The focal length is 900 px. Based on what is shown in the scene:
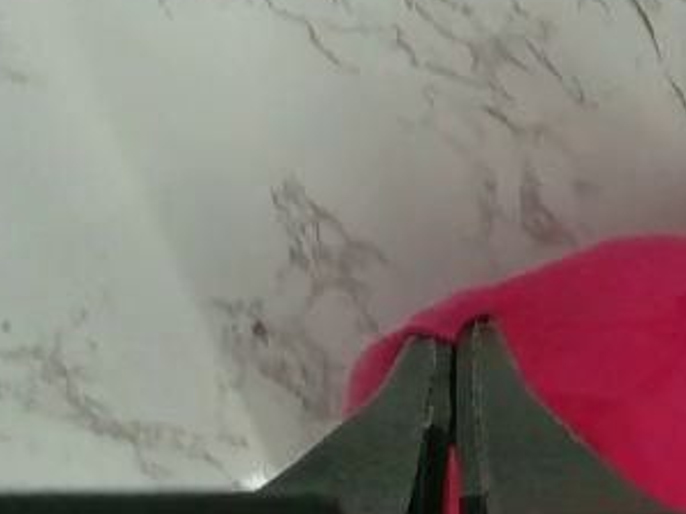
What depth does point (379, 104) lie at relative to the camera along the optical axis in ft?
1.11

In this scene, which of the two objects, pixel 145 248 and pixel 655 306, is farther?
pixel 145 248

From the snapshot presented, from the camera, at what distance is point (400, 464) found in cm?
8.8

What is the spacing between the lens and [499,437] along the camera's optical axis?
0.307 ft

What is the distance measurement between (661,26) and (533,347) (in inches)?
5.43

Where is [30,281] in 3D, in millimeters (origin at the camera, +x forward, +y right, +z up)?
(339, -110, -8)

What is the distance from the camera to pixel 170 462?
0.33 meters

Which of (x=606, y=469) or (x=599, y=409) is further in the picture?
(x=599, y=409)

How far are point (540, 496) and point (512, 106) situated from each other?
27.4 cm

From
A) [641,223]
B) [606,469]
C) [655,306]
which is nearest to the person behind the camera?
[606,469]

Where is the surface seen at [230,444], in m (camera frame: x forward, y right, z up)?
(0.332, -0.039, -0.067)

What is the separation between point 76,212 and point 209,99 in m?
0.06

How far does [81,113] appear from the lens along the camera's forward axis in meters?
0.34

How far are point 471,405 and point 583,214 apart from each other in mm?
241

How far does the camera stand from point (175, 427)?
1.092 ft

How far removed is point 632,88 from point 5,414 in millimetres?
258

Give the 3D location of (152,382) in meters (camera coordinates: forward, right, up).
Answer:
(0.334, -0.067, -0.044)

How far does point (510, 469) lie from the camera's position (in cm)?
8.5

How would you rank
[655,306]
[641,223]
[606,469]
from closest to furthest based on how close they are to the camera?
[606,469] < [655,306] < [641,223]

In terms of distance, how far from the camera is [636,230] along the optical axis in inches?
12.96

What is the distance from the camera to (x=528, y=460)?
0.09 m

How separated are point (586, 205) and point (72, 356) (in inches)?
7.67
